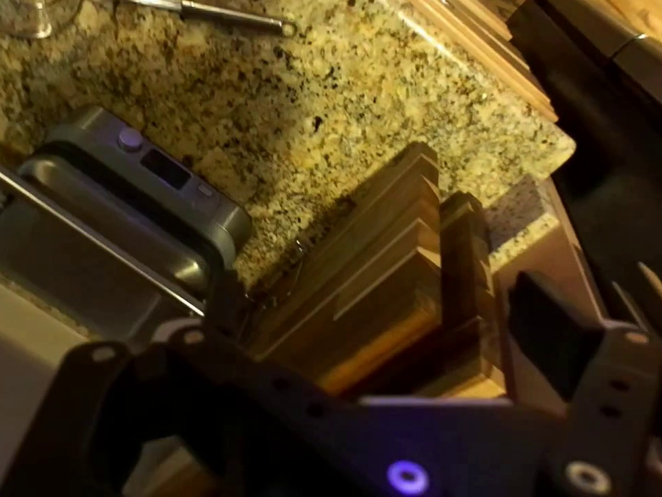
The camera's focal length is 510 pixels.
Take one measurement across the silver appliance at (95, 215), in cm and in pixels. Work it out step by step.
Physical size ≈ 26.3 cm
Edges: (40, 295), (148, 141)
Size in the image = √((148 − 40)² + (295 − 141)²) = 188 px
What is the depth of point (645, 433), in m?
0.080
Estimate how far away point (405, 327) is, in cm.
36.2
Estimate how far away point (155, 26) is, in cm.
61.9
